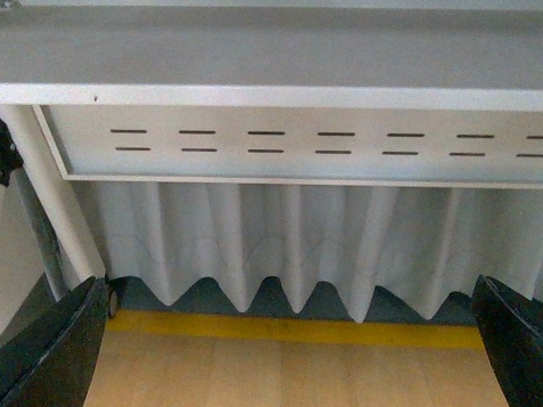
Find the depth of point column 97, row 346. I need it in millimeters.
I'd estimate 95 millimeters.
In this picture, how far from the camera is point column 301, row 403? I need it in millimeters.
About 712 millimeters.
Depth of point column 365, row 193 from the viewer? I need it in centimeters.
Roughly 71.9 centimeters.
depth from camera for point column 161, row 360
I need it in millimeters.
Point column 161, row 360 sits about 759 millimeters away.
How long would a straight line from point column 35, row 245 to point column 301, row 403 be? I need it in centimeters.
48.7 centimeters or so.
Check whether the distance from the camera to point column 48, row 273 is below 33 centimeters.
No.
